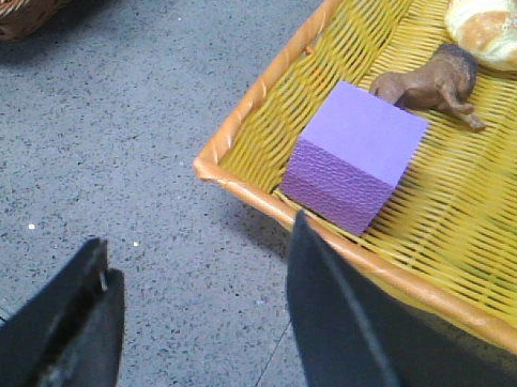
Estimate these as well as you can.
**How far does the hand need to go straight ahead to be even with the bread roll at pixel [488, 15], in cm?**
Roughly 32.1 cm

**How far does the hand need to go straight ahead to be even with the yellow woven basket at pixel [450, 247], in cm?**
Roughly 19.2 cm

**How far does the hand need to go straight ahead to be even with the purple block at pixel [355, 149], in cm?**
Roughly 18.5 cm

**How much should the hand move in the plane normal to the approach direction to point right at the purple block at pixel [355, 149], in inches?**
3.6 in to the right, 1.9 in down

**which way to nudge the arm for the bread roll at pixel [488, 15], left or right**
Right

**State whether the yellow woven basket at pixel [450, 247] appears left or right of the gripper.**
Right

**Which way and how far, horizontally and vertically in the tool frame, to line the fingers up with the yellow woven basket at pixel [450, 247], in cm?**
15.9 cm to the right, 11.8 cm down

